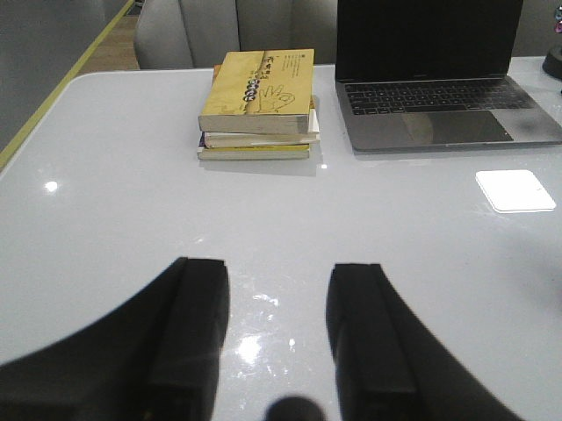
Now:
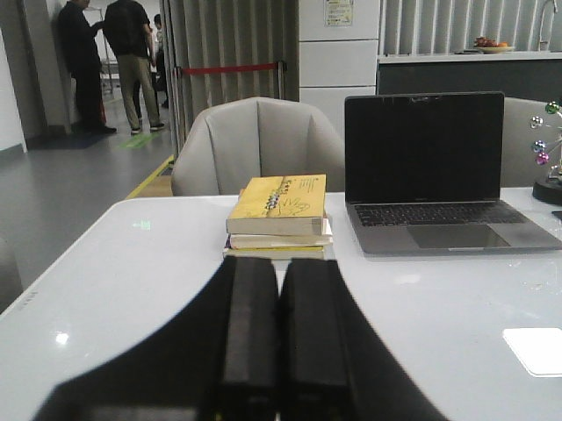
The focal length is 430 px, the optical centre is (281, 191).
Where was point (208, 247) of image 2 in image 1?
[180, 142]
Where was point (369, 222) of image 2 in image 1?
[360, 109]
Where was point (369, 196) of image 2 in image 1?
[362, 72]
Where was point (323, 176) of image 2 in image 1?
[311, 51]
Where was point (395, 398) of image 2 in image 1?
on the gripper
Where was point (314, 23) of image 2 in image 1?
out of view
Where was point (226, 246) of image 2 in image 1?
[201, 144]
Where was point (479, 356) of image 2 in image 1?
[468, 280]
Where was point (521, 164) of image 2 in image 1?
[533, 23]
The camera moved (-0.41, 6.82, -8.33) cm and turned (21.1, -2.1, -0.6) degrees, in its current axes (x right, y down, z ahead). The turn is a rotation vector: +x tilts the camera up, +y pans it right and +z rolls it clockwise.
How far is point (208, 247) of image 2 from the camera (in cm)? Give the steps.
In image 1: (180, 142)
Lens distortion: small
Without the rotation = (180, 142) rotated by (-21.1, 2.1, 0.6) degrees = (194, 302)
Parallax in y = 302 - 247 = 55 px
Pixels from centre = 302 - 191 = 111 px
Depth = (focal length · move down - pixels from centre · move ahead) / parallax = (430 · 6.82 - 111 · (-8.33)) / 55 = (2932.6 - (-924.63)) / 55 = 3857.23 / 55 = 70.1 cm
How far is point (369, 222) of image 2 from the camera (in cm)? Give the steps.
In image 1: (360, 109)
Lens distortion: small
Without the rotation = (360, 109) rotated by (-21.1, 2.1, 0.6) degrees = (376, 270)
Parallax in y = 270 - 222 = 48 px
Pixels from centre = 270 - 191 = 79 px
Depth = (focal length · move down - pixels from centre · move ahead) / parallax = (430 · 6.82 - 79 · (-8.33)) / 48 = (2932.6 - (-658.07)) / 48 = 3590.67 / 48 = 74.8 cm
